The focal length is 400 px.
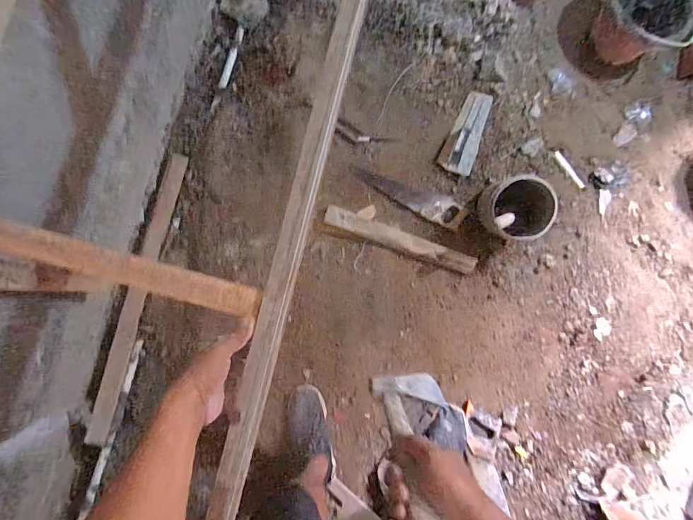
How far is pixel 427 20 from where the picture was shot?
1343mm

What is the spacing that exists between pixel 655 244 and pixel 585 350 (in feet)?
1.39

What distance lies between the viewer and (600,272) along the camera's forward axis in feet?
4.08

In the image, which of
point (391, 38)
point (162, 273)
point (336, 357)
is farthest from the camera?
point (391, 38)

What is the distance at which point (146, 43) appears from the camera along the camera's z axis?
42.60 inches

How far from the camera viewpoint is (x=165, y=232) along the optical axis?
4.255ft

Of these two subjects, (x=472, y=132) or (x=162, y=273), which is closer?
(x=162, y=273)

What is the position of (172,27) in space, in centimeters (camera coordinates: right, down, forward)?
(-52.2, -69.6, 118.6)

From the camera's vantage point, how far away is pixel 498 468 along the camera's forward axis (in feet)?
3.78

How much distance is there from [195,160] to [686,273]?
64.70 inches

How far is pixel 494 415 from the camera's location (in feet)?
3.89

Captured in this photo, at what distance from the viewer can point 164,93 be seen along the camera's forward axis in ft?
4.13

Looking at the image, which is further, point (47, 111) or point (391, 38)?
point (391, 38)

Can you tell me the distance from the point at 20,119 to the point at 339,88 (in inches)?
24.13

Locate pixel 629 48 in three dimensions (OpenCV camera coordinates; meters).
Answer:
(0.966, -0.724, 1.353)

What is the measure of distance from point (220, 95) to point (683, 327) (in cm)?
169.0

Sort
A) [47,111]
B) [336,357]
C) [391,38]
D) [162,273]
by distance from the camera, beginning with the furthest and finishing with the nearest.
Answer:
[391,38] → [336,357] → [47,111] → [162,273]

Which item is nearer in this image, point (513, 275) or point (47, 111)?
point (47, 111)

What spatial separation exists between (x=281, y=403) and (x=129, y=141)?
87.0 cm

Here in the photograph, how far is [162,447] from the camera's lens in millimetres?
396

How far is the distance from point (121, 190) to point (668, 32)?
1764 millimetres

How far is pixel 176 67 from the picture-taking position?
1283 mm

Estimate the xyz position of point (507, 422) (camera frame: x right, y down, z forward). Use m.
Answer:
(0.482, 0.488, 1.184)
